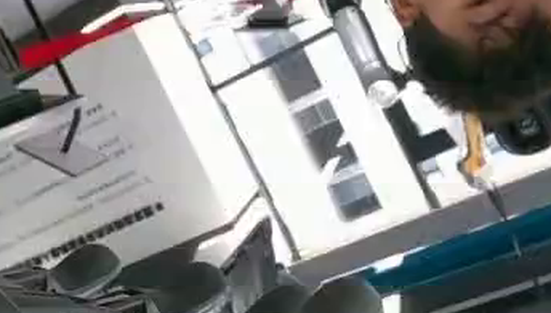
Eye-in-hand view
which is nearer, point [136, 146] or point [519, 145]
point [519, 145]
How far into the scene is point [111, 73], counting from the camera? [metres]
5.38m
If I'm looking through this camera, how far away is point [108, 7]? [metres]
5.14m
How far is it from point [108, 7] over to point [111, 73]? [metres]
0.53m
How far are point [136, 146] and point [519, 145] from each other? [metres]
3.82m
